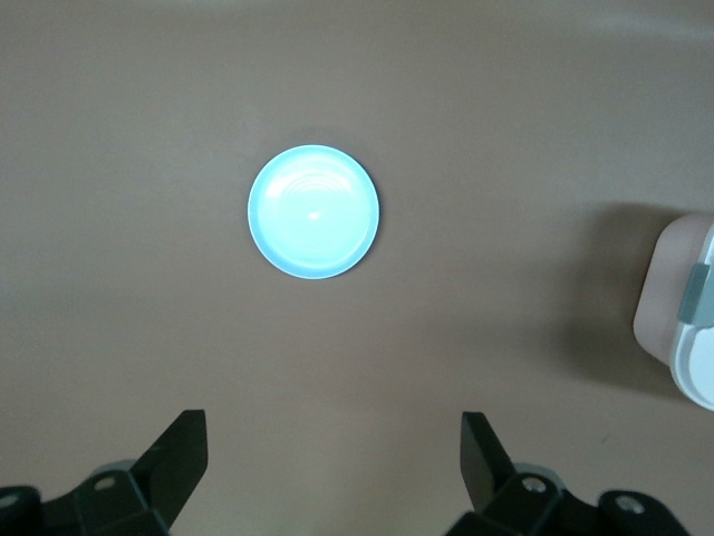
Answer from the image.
measured depth of pixel x=182, y=86 = 61cm
pixel x=228, y=407 distance to camera = 67cm
pixel x=204, y=504 z-depth = 70cm
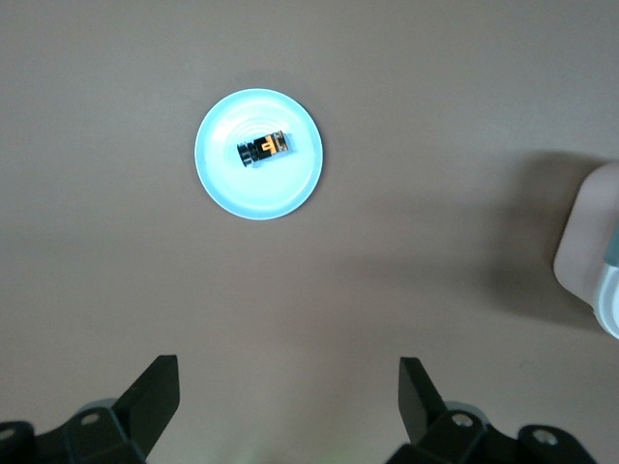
measured depth of pixel x=278, y=114 = 53cm
pixel x=296, y=219 distance to camera = 57cm
pixel x=247, y=286 z-depth = 60cm
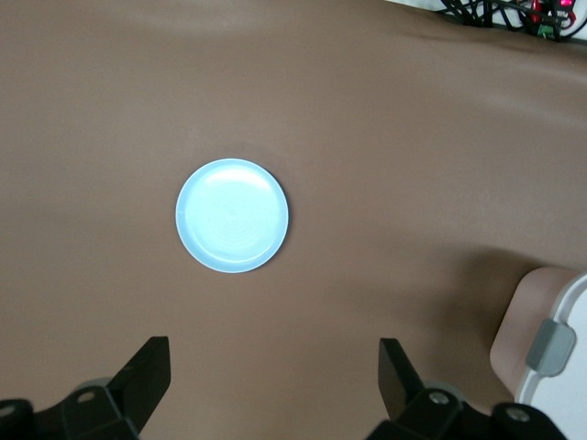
measured depth of pixel x=404, y=290 = 58cm
pixel x=162, y=23 distance to camera = 58cm
pixel x=420, y=236 z-depth = 57cm
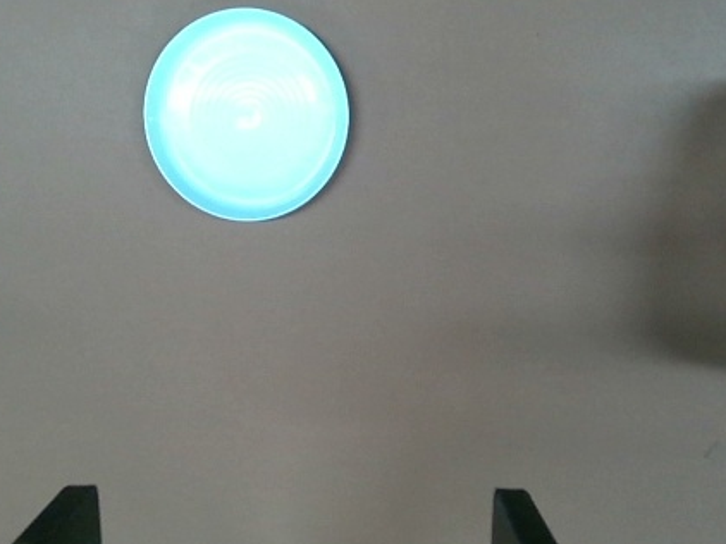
measured depth of pixel x=659, y=11 = 57cm
pixel x=649, y=93 distance to camera = 59cm
pixel x=47, y=345 z-depth = 66cm
